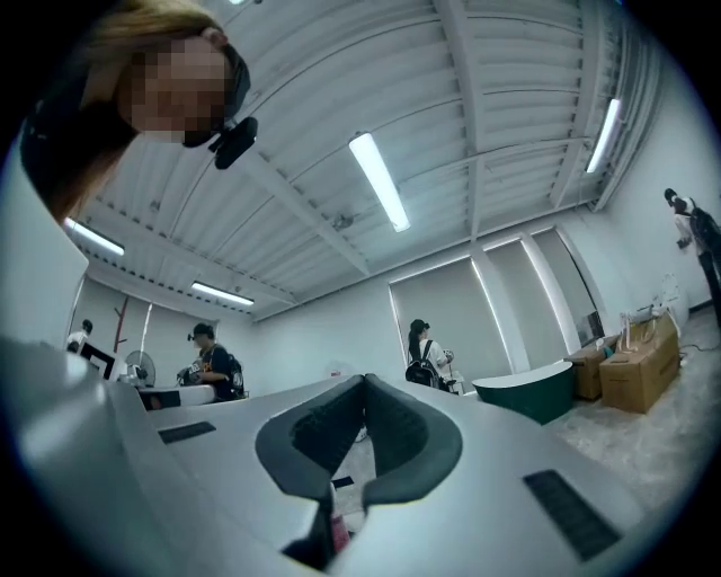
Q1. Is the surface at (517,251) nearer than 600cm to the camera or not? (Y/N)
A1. Y

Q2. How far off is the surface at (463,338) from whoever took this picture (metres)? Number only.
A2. 2.703

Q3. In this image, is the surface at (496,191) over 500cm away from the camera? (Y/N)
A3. N

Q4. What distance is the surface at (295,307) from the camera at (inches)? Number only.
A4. 181.0

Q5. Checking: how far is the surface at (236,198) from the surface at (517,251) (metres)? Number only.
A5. 4.732

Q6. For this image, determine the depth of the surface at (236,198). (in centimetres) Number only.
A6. 176.0

